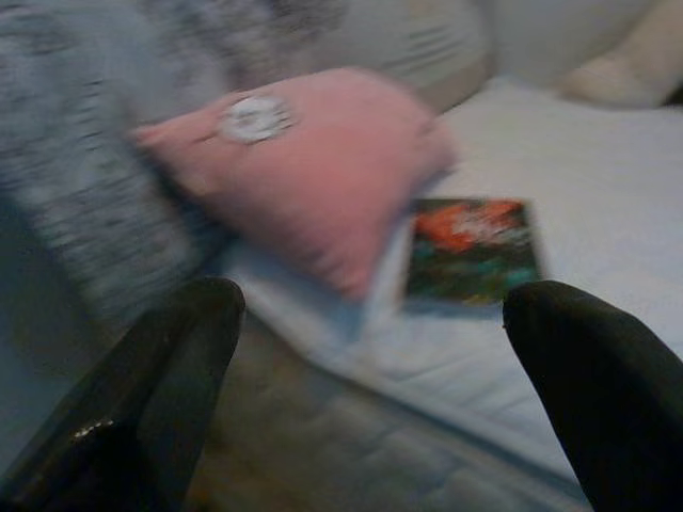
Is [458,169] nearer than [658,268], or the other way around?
[658,268]

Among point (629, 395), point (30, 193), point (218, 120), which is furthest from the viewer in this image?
point (218, 120)

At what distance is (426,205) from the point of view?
1.862 feet

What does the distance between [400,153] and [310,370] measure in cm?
27.2

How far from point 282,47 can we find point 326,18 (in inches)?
4.48

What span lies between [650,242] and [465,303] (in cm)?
27.4

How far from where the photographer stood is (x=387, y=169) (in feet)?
1.62

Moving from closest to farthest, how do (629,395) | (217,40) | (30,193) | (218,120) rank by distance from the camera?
(629,395), (30,193), (218,120), (217,40)

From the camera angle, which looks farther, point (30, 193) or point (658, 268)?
point (658, 268)

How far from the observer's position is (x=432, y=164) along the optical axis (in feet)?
2.03

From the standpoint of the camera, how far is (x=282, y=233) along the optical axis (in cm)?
42.5

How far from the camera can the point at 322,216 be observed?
0.42m

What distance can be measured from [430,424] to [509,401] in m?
0.08

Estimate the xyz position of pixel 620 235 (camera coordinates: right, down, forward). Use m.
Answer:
(0.340, -0.027, 0.536)

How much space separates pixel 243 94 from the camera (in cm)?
49.9

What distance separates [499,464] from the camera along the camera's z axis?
0.37 metres

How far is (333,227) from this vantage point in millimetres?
418

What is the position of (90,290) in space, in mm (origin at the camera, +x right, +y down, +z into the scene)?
(-250, 33, 425)

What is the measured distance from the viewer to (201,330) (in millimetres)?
76

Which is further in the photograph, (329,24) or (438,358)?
(329,24)

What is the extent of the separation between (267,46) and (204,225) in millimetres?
289

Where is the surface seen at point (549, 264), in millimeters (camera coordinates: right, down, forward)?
(224, 8, 479)

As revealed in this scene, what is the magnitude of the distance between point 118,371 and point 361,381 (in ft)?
1.24
